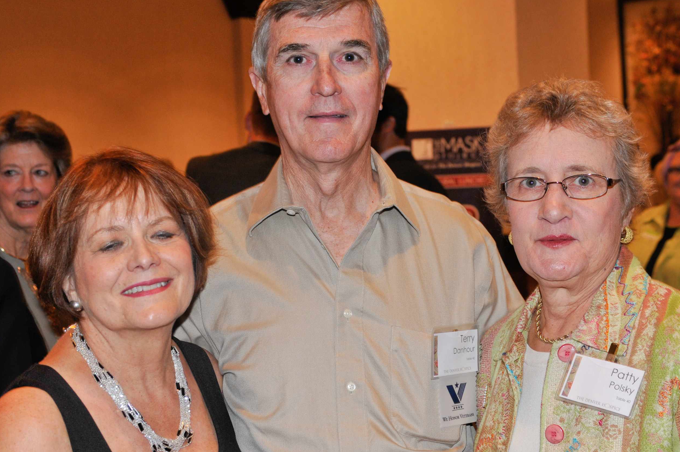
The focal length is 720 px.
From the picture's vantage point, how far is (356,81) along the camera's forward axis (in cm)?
183

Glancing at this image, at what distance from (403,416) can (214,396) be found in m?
0.46

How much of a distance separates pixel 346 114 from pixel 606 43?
31.7ft

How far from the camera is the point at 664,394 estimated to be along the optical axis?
55.2 inches

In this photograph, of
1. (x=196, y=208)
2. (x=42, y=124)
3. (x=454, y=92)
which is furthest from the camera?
(x=454, y=92)

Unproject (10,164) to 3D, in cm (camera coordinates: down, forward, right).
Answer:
(-27, 322, -146)

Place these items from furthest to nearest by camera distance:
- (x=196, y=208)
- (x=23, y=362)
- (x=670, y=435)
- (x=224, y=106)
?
(x=224, y=106) > (x=23, y=362) > (x=196, y=208) > (x=670, y=435)

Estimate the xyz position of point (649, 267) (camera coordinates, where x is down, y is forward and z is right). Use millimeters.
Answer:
(244, 4246, 1827)

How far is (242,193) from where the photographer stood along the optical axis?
1997 mm

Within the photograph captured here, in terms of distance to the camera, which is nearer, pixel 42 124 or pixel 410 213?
pixel 410 213

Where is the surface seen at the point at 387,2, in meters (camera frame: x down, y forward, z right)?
(-1.32, 4.26, 0.28)

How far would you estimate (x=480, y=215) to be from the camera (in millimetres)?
3972

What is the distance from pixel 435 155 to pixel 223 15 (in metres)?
6.46

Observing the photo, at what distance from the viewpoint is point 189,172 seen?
449 centimetres

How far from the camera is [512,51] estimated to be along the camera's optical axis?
12.9ft

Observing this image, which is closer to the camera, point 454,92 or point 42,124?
point 42,124

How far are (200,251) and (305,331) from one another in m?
0.32

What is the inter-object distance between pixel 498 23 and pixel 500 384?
106 inches

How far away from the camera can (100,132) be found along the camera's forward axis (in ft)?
28.2

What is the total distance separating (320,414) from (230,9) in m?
8.82

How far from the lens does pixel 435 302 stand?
6.17ft

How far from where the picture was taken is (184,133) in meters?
9.47

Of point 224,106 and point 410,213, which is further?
point 224,106
